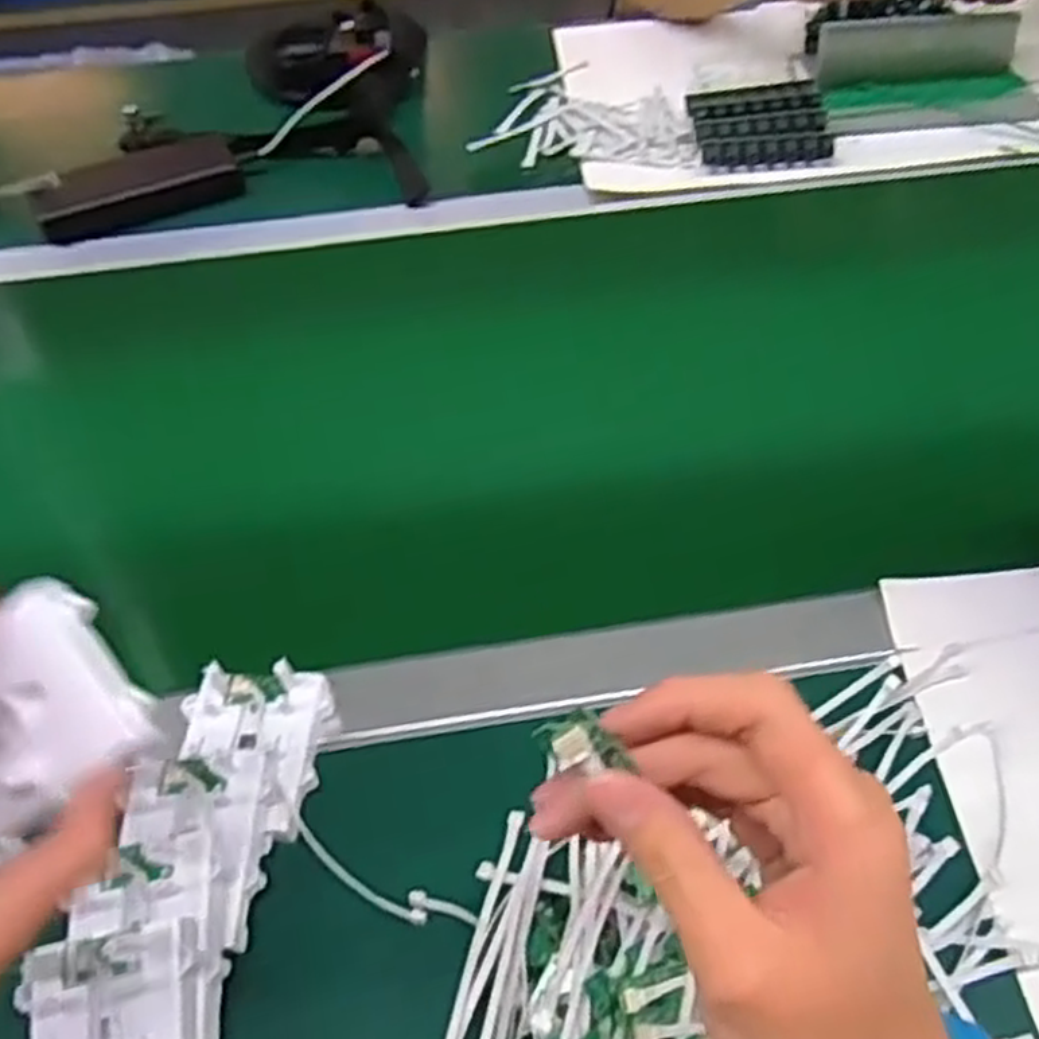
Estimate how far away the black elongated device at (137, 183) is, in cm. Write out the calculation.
Edge pixels: (35, 218), (237, 159)
True size ≈ 17.5 cm
Size in pixels = √((237 − 35)² + (218 − 159)²) = 210 px
Focal length ≈ 990 px
Depth = focal length × true size ÷ size in pixels = 990 × 17.5 ÷ 210 = 82.5 cm
